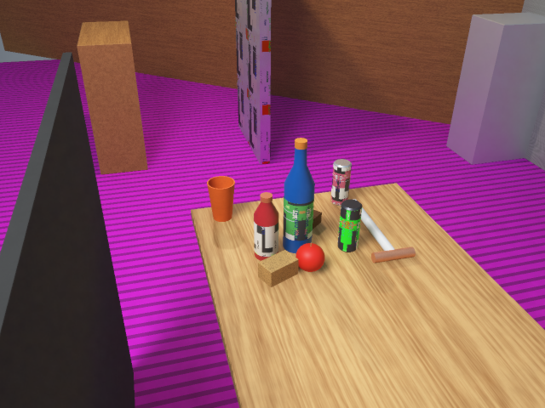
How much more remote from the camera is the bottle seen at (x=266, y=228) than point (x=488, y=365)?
The bottle seen at (x=266, y=228) is farther by 0.8 feet.
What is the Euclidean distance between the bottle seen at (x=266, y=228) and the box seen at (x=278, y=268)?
Straight line: 0.3 feet.
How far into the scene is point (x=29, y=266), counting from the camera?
Roughly 1.8 feet.
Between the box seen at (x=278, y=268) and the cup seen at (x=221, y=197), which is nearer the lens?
Should be the box.
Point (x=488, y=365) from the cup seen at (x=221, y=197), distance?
That's roughly 2.5 feet.
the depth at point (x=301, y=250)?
It's 4.0 feet away.
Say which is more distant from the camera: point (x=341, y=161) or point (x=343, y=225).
Point (x=341, y=161).
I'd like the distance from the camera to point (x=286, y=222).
About 4.2 feet.
